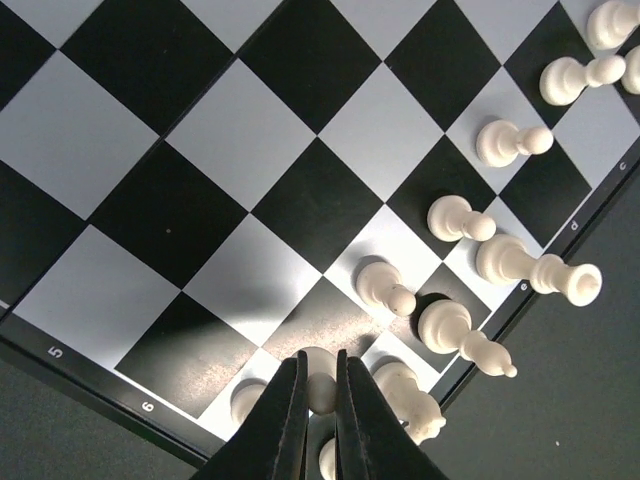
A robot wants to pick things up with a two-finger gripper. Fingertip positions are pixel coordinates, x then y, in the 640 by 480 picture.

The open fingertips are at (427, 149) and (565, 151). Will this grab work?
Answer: Yes

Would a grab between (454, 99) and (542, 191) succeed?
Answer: Yes

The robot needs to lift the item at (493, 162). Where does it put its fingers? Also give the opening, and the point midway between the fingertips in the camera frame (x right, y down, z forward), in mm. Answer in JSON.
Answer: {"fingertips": [[438, 150], [558, 131]], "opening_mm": 48, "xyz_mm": [60, -35, 132]}

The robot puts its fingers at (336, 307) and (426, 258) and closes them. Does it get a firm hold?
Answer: Yes

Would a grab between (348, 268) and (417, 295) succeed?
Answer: Yes

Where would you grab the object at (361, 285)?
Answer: [[342, 262], [417, 307]]

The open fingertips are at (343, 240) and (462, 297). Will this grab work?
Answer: No

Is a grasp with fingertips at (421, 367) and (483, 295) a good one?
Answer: Yes

